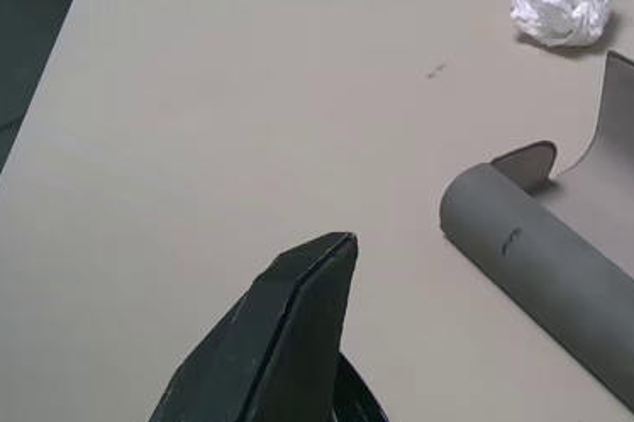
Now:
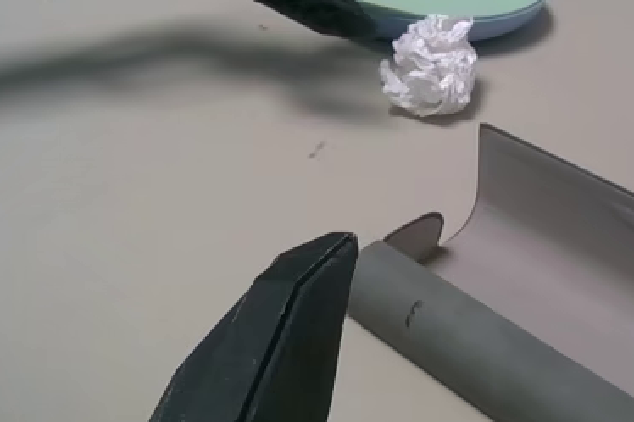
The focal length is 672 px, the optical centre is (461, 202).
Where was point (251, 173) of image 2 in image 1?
[369, 87]
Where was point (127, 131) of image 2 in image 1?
[257, 35]
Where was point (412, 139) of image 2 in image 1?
[536, 69]
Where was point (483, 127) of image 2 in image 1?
[612, 57]
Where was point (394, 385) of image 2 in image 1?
[483, 313]
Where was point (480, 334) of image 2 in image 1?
[580, 273]
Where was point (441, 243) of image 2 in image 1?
[552, 176]
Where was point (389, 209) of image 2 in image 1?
[502, 136]
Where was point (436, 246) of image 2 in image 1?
[546, 178]
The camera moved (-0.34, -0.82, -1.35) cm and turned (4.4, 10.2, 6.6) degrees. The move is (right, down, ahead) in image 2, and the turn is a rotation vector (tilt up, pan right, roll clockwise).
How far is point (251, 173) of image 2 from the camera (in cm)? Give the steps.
Same point in image 1: (369, 87)
Lens distortion: small
Corrected for the turn = (369, 87) rotated by (-4.4, -10.2, -6.6) degrees = (234, 154)
Disparity in y = 154 - 173 = -19 px
Pixels from centre = 154 - 202 = -48 px
Depth = (focal length * move down - pixels from centre * move ahead) / disparity = (672 * (-0.82) - (-48) * (-1.35)) / (-19) = (-551.04 - 64.8) / (-19) = -615.84 / (-19) = 32.4 cm
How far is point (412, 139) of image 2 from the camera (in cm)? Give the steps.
Same point in image 1: (536, 69)
Lens distortion: small
Corrected for the turn = (536, 69) rotated by (-4.4, -10.2, -6.6) degrees = (403, 121)
Disparity in y = 121 - 139 = -18 px
Pixels from centre = 121 - 202 = -81 px
Depth = (focal length * move down - pixels from centre * move ahead) / disparity = (672 * (-0.82) - (-81) * (-1.35)) / (-18) = (-551.04 - 109.35) / (-18) = -660.39 / (-18) = 36.7 cm
